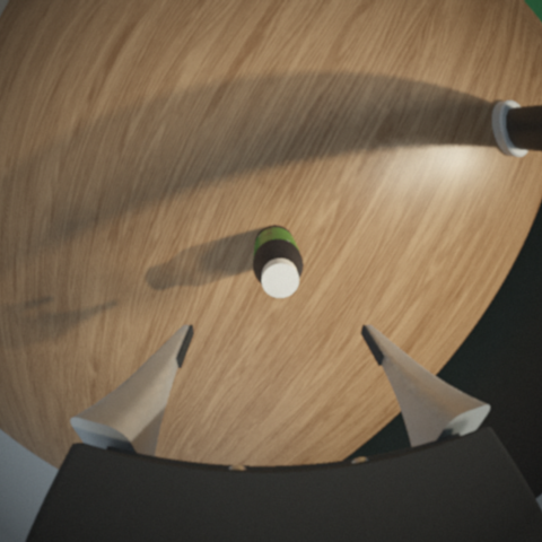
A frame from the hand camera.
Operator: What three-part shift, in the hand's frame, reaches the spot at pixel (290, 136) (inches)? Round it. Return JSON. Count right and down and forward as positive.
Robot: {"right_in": 1, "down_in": -5, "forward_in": 7}
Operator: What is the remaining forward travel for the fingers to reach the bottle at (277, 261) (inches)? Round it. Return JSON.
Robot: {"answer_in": 3}
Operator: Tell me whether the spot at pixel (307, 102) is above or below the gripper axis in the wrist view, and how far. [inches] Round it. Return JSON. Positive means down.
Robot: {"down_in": -7}
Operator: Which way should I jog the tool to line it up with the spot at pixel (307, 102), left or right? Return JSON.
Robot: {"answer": "right"}
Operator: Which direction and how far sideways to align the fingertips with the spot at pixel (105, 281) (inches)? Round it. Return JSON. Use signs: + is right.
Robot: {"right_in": -9}
